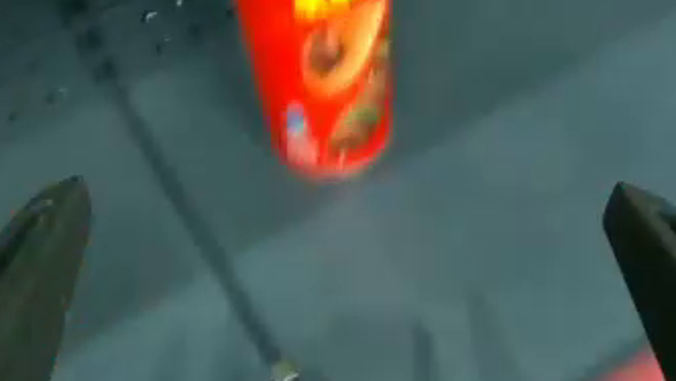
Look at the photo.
**Question:** Is it the spot at pixel <536, 31> or the spot at pixel <243, 204> that's farther from the camera? Reply in plain English.
**Answer:** Between the spot at pixel <536, 31> and the spot at pixel <243, 204>, the one lying at greater depth is the spot at pixel <536, 31>.

**Question:** Range to the spot at pixel <414, 182> in inches? Reply in plain English.
**Answer:** Relative to the camera, the spot at pixel <414, 182> sits at a depth of 13.9 inches.

**Question:** Which is closer: the spot at pixel <286, 316>, the spot at pixel <155, 202>? Reply in plain English.
**Answer:** Between the spot at pixel <286, 316> and the spot at pixel <155, 202>, the one that comes first in depth is the spot at pixel <286, 316>.

**Question:** Compute the norm of the vector from the spot at pixel <528, 196> to the spot at pixel <243, 204>. (Unit: inches) Reply in plain English.
**Answer:** Measured in 3D, the distance from the spot at pixel <528, 196> to the spot at pixel <243, 204> is 5.8 inches.

**Question:** depth of the spot at pixel <611, 288>
(Unit: inches) Reply in plain English.
**Answer:** The distance from the camera to the spot at pixel <611, 288> is 12.0 inches.

**Question:** How far is the spot at pixel <528, 196> from where the picture was taken in inches? Reply in plain English.
**Answer:** The range from the camera to the spot at pixel <528, 196> is 13.4 inches.

**Question:** Q: distance between the spot at pixel <286, 316> and the spot at pixel <536, 31> in inches? Reply in plain English.
**Answer:** Between the spot at pixel <286, 316> and the spot at pixel <536, 31>, the distance is 9.2 inches.

